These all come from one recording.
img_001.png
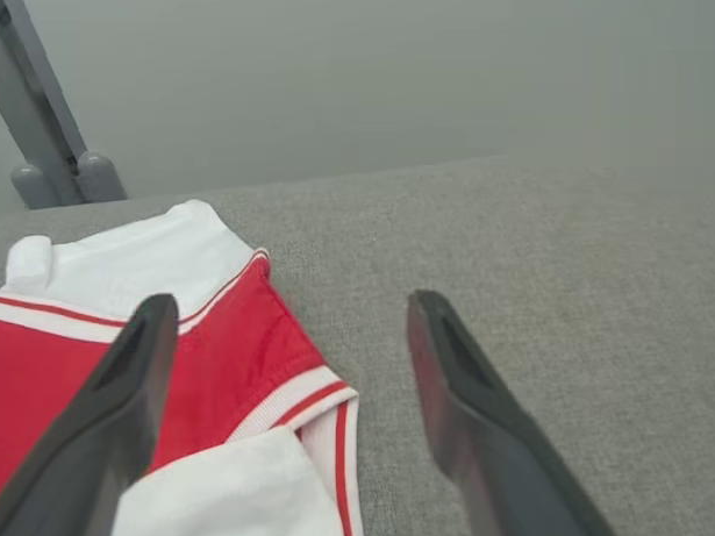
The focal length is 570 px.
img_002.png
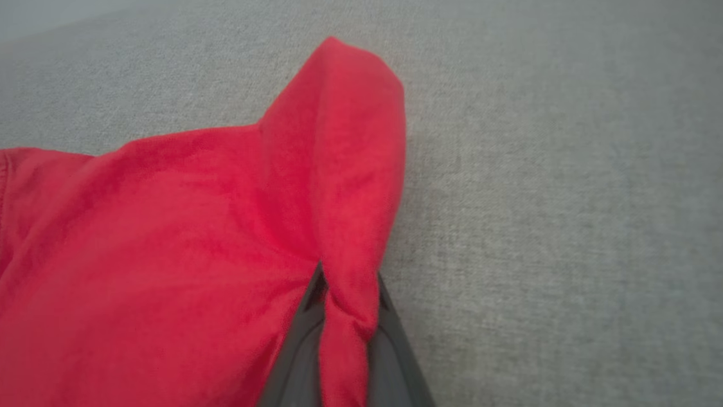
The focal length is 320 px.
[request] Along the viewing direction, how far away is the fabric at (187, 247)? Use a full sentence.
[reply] The estimated depth of the fabric at (187, 247) from the camera is 4.3 in.
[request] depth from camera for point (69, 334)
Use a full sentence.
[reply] Seen from the camera, point (69, 334) lies at a depth of 3.6 in.
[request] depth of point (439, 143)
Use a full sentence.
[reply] From the viewpoint of this photo, point (439, 143) is 5.3 in away.
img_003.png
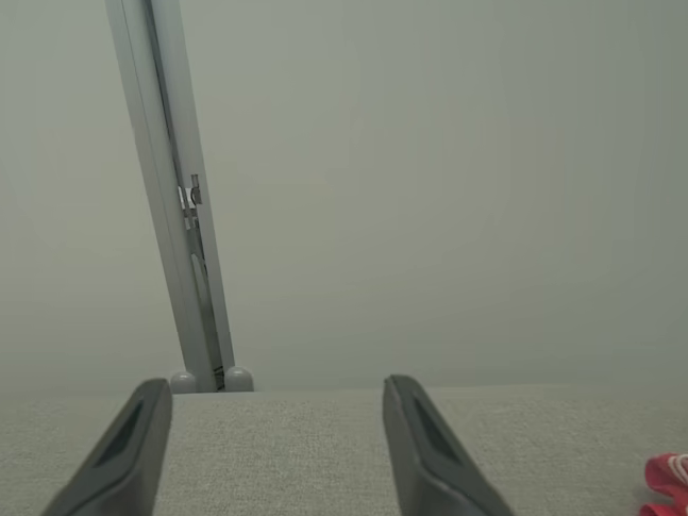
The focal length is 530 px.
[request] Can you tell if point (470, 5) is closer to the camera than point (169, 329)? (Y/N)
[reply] Y
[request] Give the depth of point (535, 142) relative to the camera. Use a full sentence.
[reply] From the lens, point (535, 142) is about 23.2 in away.
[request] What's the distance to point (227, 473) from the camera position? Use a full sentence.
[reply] The distance from the camera to point (227, 473) is 11.3 in.
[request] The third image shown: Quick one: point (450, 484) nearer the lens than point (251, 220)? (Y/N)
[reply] Y
